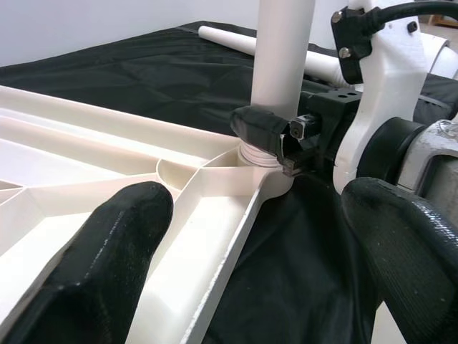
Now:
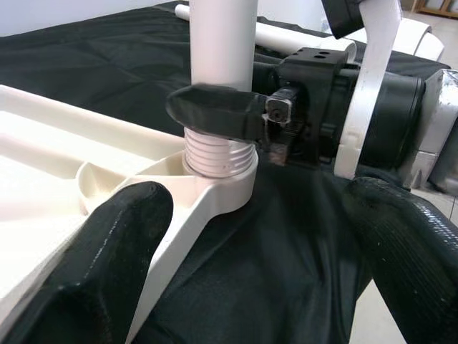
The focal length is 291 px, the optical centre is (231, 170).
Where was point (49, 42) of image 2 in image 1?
[84, 64]
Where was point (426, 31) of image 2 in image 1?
[444, 45]
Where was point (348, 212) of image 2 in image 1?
on the gripper
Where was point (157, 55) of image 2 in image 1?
[184, 75]
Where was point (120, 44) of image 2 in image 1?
[149, 65]
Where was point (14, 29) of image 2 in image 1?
[53, 52]
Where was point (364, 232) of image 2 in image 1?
on the gripper
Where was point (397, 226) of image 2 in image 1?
on the gripper
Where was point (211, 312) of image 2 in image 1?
[247, 316]
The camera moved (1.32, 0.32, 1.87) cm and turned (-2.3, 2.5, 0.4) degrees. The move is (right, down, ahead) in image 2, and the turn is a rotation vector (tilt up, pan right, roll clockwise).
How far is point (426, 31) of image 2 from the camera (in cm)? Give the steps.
Same point in image 1: (444, 45)
Lens distortion: small
Without the rotation = (444, 45) rotated by (2.3, -2.5, -0.4) degrees = (428, 34)
Shift in y = 34 − 31 = 3 px, too small to triangulate
Estimated depth ≈ 82.1 cm
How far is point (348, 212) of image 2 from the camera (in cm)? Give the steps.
Same point in image 1: it moves with the camera, so can't triangulate
Estimated depth ≈ 9.6 cm
